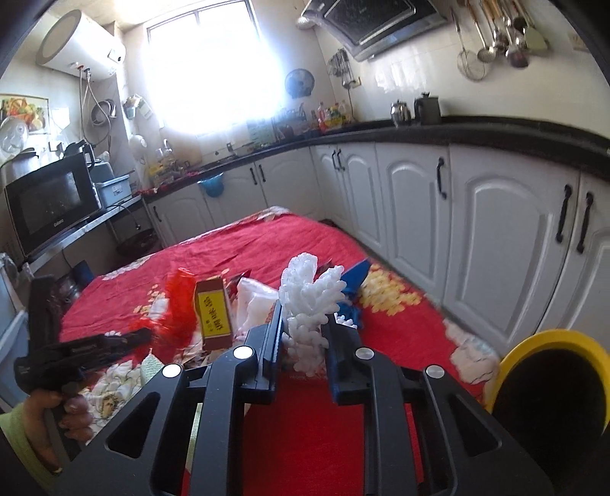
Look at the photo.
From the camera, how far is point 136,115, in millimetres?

1472

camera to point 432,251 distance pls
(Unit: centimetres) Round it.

76

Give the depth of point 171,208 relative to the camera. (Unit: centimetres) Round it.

146

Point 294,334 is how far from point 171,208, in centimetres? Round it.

169

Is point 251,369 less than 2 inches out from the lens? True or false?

False

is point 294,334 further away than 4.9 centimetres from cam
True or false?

True

